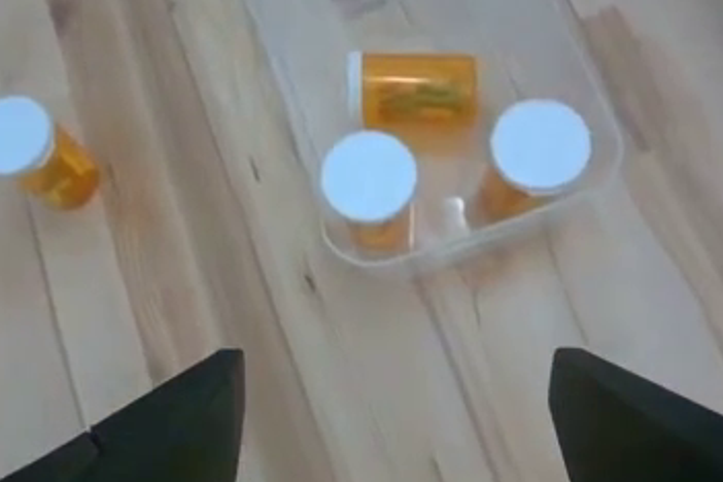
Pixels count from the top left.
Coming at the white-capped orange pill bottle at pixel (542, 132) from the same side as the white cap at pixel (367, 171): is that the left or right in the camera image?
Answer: left
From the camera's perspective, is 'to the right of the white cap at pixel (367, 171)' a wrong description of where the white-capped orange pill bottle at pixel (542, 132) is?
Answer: no
